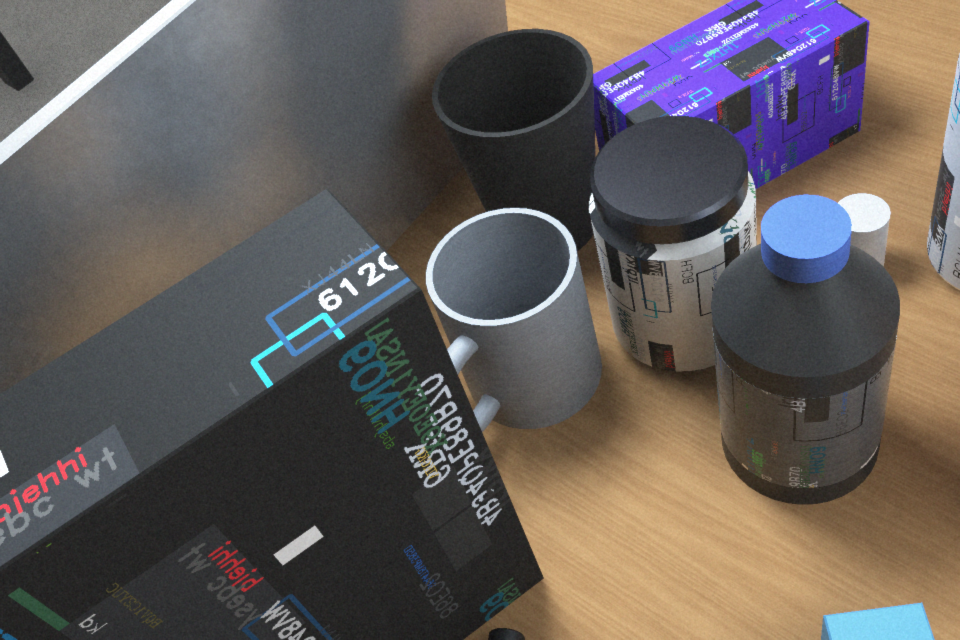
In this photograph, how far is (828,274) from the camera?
13.72 inches

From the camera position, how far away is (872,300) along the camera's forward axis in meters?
0.36

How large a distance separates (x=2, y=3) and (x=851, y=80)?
2.79 m

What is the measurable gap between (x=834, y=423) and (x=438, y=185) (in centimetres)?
29.5

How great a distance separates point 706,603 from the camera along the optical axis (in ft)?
1.38

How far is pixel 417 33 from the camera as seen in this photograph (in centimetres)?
51.2

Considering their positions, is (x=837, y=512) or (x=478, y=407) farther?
(x=478, y=407)

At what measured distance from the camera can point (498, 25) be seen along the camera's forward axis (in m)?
0.57

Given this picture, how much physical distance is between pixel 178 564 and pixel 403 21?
11.81 inches

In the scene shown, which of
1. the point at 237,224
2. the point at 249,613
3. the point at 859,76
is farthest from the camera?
the point at 859,76

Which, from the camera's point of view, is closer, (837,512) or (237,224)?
(837,512)

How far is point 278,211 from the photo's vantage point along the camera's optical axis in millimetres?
485

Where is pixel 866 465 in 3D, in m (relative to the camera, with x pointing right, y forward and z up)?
(0.163, 0.427, -0.061)

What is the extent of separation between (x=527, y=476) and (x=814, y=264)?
18.6 centimetres

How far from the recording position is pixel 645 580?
0.43 m

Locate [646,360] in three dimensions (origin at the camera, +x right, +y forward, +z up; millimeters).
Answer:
(81, 489, -20)

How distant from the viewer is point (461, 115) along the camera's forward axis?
1.728 ft
